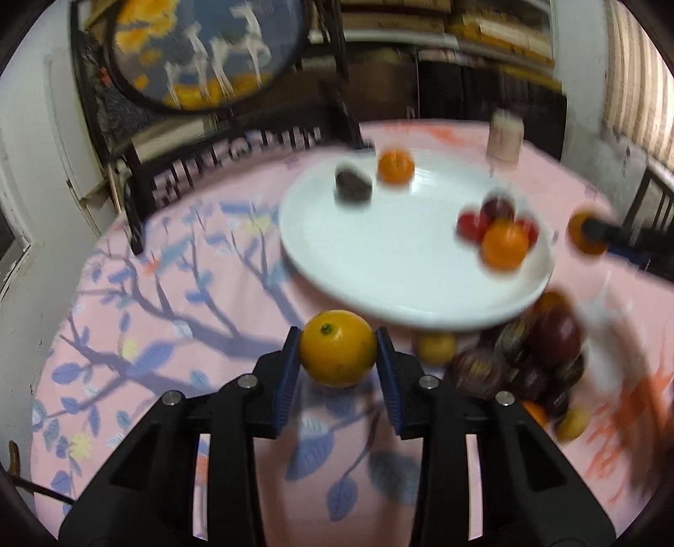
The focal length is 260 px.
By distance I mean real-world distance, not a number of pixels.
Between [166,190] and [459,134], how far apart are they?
581 millimetres

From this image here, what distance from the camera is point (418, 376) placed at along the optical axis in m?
0.08

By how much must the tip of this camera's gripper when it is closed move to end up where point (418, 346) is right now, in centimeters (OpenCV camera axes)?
(4.9, 1.3, 1.4)

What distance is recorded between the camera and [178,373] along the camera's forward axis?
15.4 cm

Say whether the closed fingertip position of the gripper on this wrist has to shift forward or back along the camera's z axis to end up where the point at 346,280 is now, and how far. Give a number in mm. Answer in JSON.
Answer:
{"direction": "forward", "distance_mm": 63}

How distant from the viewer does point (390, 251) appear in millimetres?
219

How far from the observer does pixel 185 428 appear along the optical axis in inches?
2.23

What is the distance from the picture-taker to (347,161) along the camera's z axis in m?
0.30

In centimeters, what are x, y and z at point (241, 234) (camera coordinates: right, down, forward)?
(-10.1, -3.4, 26.0)

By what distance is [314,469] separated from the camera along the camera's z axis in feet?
0.36

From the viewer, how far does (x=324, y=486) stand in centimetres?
10.2

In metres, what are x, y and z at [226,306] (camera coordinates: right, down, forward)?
(-0.090, 0.032, 0.197)

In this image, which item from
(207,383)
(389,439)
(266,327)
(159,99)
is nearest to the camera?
(389,439)

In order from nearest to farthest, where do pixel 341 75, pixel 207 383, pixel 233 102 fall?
1. pixel 207 383
2. pixel 233 102
3. pixel 341 75

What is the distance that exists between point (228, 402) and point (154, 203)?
37.2cm

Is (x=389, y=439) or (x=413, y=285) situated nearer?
(x=389, y=439)

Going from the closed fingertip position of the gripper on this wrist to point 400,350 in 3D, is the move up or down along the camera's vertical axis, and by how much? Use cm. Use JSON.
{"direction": "down", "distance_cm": 2.0}

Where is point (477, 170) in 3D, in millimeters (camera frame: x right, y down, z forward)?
(175, -119, 272)

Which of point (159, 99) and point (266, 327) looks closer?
point (266, 327)

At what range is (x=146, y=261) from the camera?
0.25 m

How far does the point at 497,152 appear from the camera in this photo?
0.36m

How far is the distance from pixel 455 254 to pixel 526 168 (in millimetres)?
335

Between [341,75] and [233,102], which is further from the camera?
[341,75]

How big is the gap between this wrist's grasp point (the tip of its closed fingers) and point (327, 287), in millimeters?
34

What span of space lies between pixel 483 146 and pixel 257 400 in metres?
0.56

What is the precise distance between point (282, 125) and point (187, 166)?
16.0 centimetres

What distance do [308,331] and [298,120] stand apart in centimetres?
37.2
